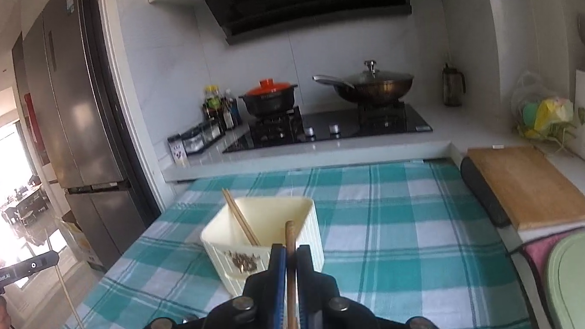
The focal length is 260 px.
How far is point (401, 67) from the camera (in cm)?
108.9
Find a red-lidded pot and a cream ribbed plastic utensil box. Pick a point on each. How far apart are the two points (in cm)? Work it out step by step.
Red-lidded pot: at (268, 98), depth: about 99.0 cm
Cream ribbed plastic utensil box: at (235, 259), depth: about 35.9 cm
Offset across the image: about 43.2 cm
Depth offset = 99.0 - 35.9 = 63.1 cm
Straight-line distance = sqrt(offset across the image^2 + depth offset^2) = sqrt(43.2^2 + 63.1^2) = 76.5 cm
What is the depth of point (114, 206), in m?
1.086
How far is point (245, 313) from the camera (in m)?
0.067
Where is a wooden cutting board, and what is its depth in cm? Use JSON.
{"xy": [508, 172], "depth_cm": 41.0}
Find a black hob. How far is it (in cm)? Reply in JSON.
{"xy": [290, 127], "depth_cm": 103.0}
